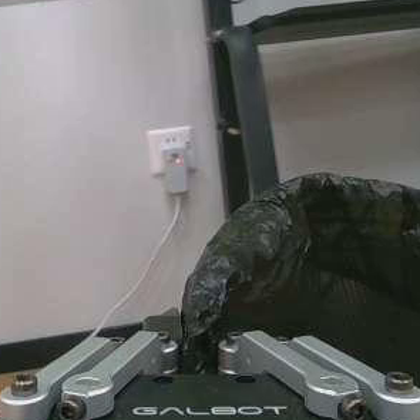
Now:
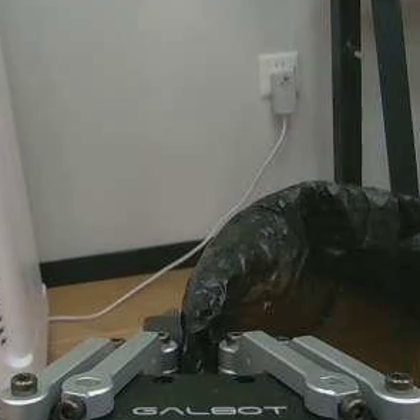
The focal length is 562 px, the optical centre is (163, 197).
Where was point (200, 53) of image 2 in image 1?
[82, 130]
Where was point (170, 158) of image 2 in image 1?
[56, 242]
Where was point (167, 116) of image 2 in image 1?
[50, 196]
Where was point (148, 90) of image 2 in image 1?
[28, 170]
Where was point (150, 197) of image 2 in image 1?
[36, 283]
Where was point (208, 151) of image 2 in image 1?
[98, 233]
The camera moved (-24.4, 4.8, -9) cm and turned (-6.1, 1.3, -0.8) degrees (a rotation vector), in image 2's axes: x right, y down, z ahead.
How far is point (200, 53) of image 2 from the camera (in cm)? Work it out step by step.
In image 1: (82, 130)
Lens distortion: small
Without the rotation = (82, 130) rotated by (6.1, -1.3, 0.8) degrees = (69, 67)
Shift in x = 69 - 200 = -131 px
Pixels from centre = 69 - 163 = -94 px
Depth = (focal length * move right - pixels from centre * move ahead) / shift = (562 * (-24.4) - (-94) * (-9)) / (-131) = (-13712.8 - 846) / (-131) = -14558.8 / (-131) = 111.1 cm
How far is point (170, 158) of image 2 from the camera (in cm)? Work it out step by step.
In image 1: (56, 242)
Lens distortion: small
Without the rotation = (56, 242) rotated by (6.1, -1.3, 0.8) degrees = (43, 181)
Shift in x = 43 - 170 = -127 px
Pixels from centre = 43 - 163 = -120 px
Depth = (focal length * move right - pixels from centre * move ahead) / shift = (562 * (-24.4) - (-120) * (-9)) / (-127) = (-13712.8 - 1080) / (-127) = -14792.8 / (-127) = 116.5 cm
